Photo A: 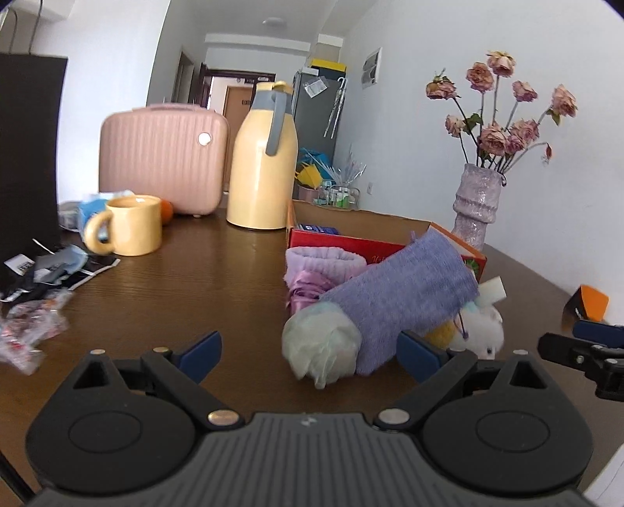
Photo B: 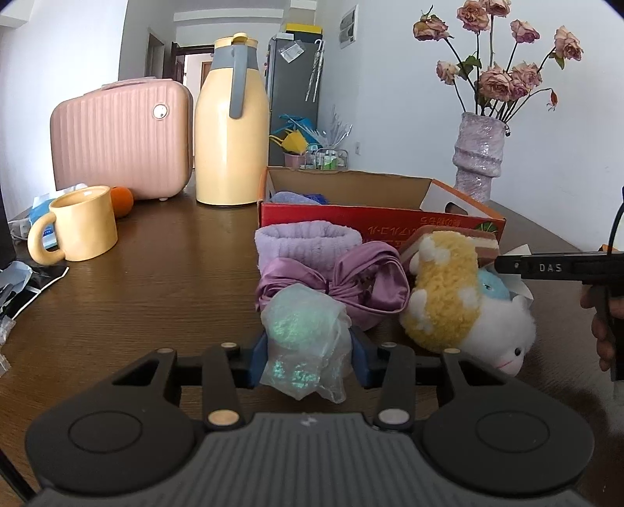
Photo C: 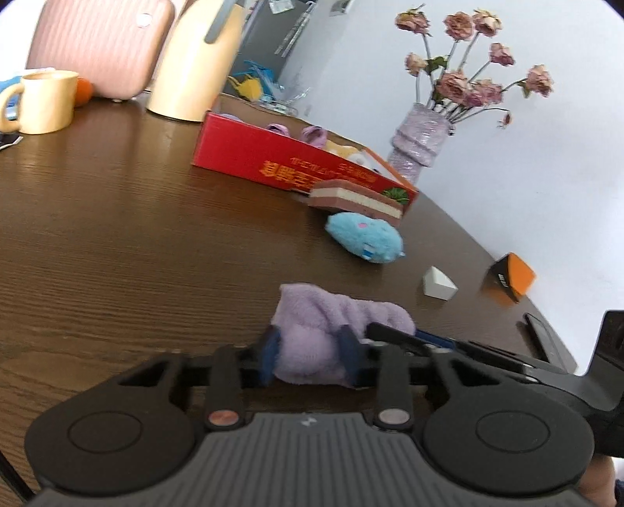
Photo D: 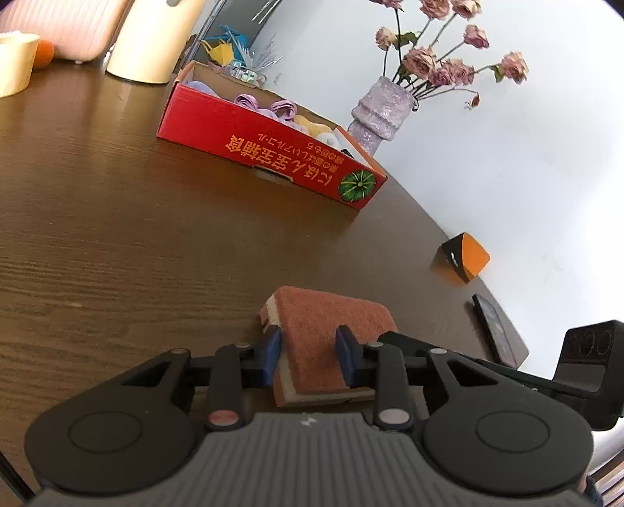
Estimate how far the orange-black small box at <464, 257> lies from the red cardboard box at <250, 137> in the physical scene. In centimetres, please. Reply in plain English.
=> That's roughly 52.6 cm.
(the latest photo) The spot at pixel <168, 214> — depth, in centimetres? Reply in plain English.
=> Roughly 21.5 cm from the viewpoint.
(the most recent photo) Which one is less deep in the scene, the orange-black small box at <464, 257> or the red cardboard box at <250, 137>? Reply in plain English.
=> Closer: the red cardboard box
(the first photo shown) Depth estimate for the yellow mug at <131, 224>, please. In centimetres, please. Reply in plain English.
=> Maybe 37.0 cm.
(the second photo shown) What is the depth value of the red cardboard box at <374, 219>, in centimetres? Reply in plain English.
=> I'd say 30.8 cm.
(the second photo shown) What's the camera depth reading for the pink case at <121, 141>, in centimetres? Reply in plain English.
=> It's 41.8 cm away.
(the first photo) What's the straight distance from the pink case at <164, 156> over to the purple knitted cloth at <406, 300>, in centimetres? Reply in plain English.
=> Approximately 54.6 cm.
